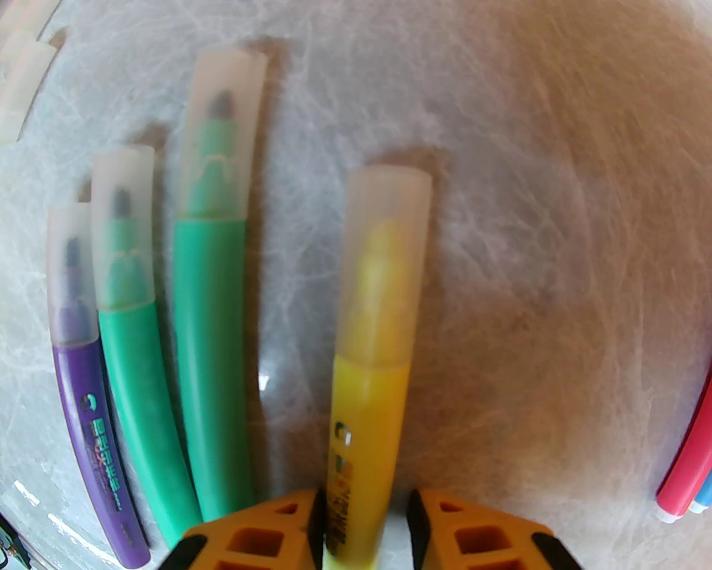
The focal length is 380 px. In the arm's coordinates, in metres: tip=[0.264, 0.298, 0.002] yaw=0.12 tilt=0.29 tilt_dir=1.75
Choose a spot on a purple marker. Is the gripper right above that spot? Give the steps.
Purple marker: at (70, 276)
Going straight down, the gripper lands at: (367, 491)
Offset right in the picture ≈ -0.076 m
Offset up in the picture ≈ 0.058 m
Picture right, in the arm's axes = (cos(yaw), sin(yaw)) = (cos(0.12), sin(0.12)) = (0.993, 0.120)
Picture up, in the arm's axes = (-sin(yaw), cos(yaw)) = (-0.120, 0.993)
Move = offset right * picture right + offset up * picture up = -0.076 * (0.993, 0.120) + 0.058 * (-0.120, 0.993) = (-0.082, 0.048) m
Goal = tip + move = (0.264, 0.298) + (-0.082, 0.048) = (0.182, 0.346) m
Length of the move = sqrt((-0.082)^2 + 0.048^2) = 0.095 m
Lined up (within 0.02 m)? 0.095 >= 0.02, so no
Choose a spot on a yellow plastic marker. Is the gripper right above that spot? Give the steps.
Yellow plastic marker: at (389, 198)
Going straight down, the gripper lands at: (367, 491)
Offset right in the picture ≈ 0.004 m
Offset up in the picture ≈ 0.071 m
Picture right, in the arm's axes = (cos(yaw), sin(yaw)) = (cos(0.12), sin(0.12)) = (0.993, 0.120)
Picture up, in the arm's axes = (-sin(yaw), cos(yaw)) = (-0.120, 0.993)
Move = offset right * picture right + offset up * picture up = 0.004 * (0.993, 0.120) + 0.071 * (-0.120, 0.993) = (-0.005, 0.071) m
Goal = tip + move = (0.264, 0.298) + (-0.005, 0.071) = (0.259, 0.369) m
Length of the move = sqrt((-0.005)^2 + 0.071^2) = 0.071 m
Lined up (within 0.02 m)? 0.071 >= 0.02, so no
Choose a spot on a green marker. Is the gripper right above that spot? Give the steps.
Green marker: at (221, 123)
Going straight down, the gripper lands at: (367, 491)
Offset right in the picture ≈ -0.031 m
Offset up in the picture ≈ 0.089 m
Picture right, in the arm's axes = (cos(yaw), sin(yaw)) = (cos(0.12), sin(0.12)) = (0.993, 0.120)
Picture up, in the arm's axes = (-sin(yaw), cos(yaw)) = (-0.120, 0.993)
Move = offset right * picture right + offset up * picture up = -0.031 * (0.993, 0.120) + 0.089 * (-0.120, 0.993) = (-0.041, 0.085) m
Goal = tip + move = (0.264, 0.298) + (-0.041, 0.085) = (0.223, 0.383) m
Length of the move = sqrt((-0.041)^2 + 0.085^2) = 0.094 m
Lined up (within 0.02 m)? 0.094 >= 0.02, so no
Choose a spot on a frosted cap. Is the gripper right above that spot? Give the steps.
Frosted cap: at (228, 78)
Going straight down, the gripper lands at: (367, 491)
Offset right in the picture ≈ -0.030 m
Offset up in the picture ≈ 0.101 m
Picture right, in the arm's axes = (cos(yaw), sin(yaw)) = (cos(0.12), sin(0.12)) = (0.993, 0.120)
Picture up, in the arm's axes = (-sin(yaw), cos(yaw)) = (-0.120, 0.993)
Move = offset right * picture right + offset up * picture up = -0.030 * (0.993, 0.120) + 0.101 * (-0.120, 0.993) = (-0.042, 0.097) m
Goal = tip + move = (0.264, 0.298) + (-0.042, 0.097) = (0.222, 0.395) m
Length of the move = sqrt((-0.042)^2 + 0.097^2) = 0.106 m
Lined up (within 0.02 m)? 0.106 >= 0.02, so no
